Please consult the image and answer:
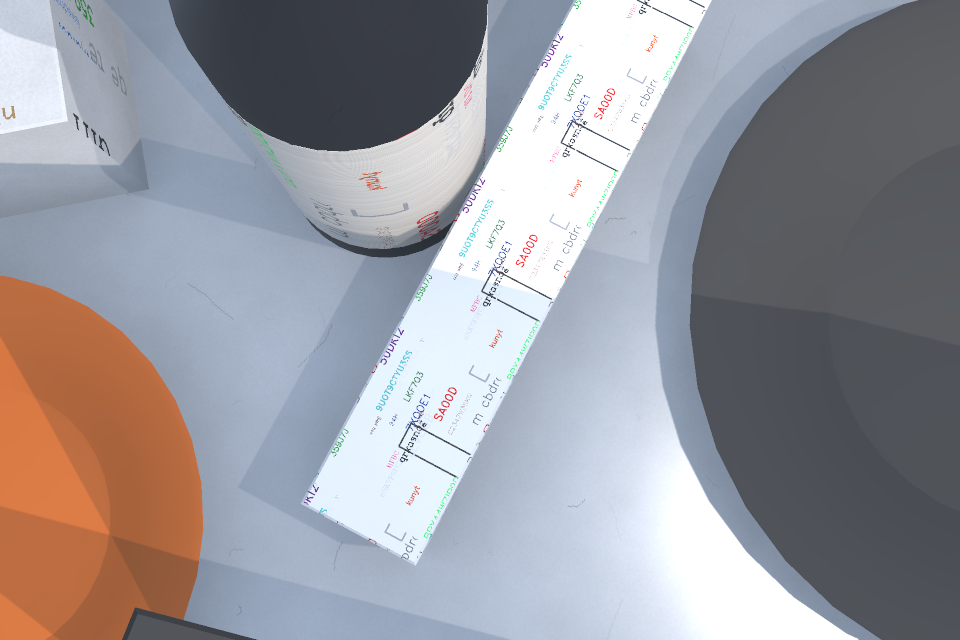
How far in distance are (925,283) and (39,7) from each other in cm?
29.4

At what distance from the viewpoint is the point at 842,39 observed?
0.349 meters

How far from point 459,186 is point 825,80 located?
0.445 feet

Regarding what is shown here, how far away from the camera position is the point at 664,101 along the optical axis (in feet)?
1.195

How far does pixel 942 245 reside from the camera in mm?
353

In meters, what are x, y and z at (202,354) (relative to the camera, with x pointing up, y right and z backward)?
(-0.012, -0.095, -0.351)

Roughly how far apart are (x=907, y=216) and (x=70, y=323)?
28.4cm

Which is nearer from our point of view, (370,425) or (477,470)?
(370,425)

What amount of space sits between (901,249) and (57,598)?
306 millimetres

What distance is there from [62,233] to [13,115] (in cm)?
7.7

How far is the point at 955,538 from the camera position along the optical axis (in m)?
0.336

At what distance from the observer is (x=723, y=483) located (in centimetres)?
34.6

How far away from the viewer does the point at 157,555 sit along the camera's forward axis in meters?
0.328

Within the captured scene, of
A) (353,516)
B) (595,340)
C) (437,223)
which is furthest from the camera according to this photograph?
(595,340)

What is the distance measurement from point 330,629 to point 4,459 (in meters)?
0.123

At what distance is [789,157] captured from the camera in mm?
347

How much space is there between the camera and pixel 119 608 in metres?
0.329

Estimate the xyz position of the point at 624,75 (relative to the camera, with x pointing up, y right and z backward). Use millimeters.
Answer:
(75, 44, -315)

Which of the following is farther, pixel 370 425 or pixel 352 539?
pixel 352 539

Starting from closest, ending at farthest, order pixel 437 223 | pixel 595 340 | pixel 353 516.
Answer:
pixel 353 516 → pixel 437 223 → pixel 595 340

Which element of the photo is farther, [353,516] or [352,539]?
[352,539]

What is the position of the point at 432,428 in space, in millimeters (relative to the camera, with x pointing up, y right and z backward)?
(-32, -14, -300)

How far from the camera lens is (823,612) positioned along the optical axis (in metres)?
0.340
